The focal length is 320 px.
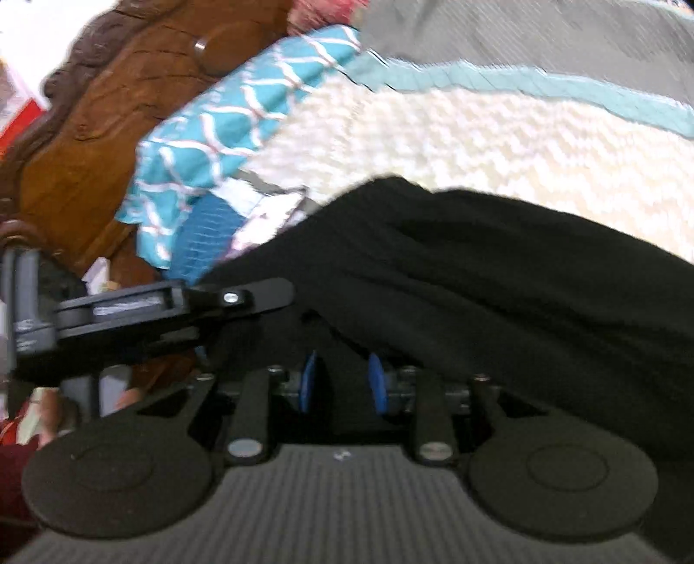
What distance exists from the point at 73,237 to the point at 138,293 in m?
0.986

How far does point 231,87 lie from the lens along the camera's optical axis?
1.858 feet

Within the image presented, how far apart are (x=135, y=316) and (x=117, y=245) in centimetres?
97.6

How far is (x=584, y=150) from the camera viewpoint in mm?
210

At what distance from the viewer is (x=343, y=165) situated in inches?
14.93

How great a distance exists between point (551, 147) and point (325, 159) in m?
0.279

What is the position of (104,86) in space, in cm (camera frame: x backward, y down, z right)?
(-62.8, -55.5, -67.9)

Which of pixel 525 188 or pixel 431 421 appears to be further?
pixel 525 188

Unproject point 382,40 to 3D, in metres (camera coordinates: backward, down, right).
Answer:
(-0.476, -0.440, 0.081)

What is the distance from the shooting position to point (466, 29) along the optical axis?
380mm

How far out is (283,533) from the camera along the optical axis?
0.120ft

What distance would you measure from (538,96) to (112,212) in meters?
1.074

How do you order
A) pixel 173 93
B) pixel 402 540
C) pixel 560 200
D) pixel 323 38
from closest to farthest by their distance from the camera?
pixel 402 540, pixel 560 200, pixel 323 38, pixel 173 93

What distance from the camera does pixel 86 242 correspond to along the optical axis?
2.644 ft

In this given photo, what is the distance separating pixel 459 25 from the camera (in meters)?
0.388

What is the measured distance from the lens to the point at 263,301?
175 millimetres

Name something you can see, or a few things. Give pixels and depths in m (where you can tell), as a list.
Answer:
- carved wooden headboard [108,131]: 0.690 m
- black pants [499,268]
- cream zigzag bedspread [478,144]: 0.281 m
- teal patterned pillow [242,95]: 0.520 m

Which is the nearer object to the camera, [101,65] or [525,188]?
[525,188]
